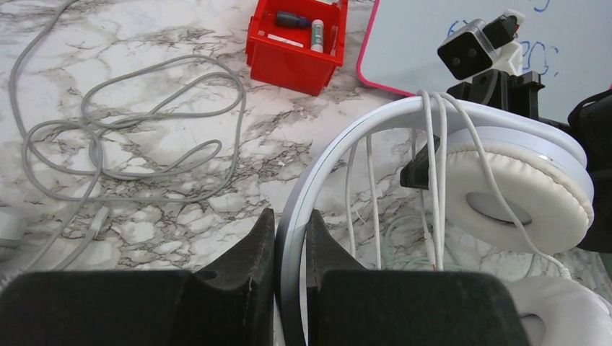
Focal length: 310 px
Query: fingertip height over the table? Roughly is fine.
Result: 8 inches
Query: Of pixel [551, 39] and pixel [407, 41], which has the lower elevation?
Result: Pixel [407, 41]
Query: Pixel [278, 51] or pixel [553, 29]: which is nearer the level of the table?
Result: Pixel [278, 51]
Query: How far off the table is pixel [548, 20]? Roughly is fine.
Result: 6 inches
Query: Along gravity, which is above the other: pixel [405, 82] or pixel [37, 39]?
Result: Pixel [405, 82]
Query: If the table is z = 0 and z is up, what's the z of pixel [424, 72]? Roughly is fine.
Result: 2 inches
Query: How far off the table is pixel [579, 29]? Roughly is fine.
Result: 6 inches
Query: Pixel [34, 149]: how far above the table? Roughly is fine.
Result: 0 inches
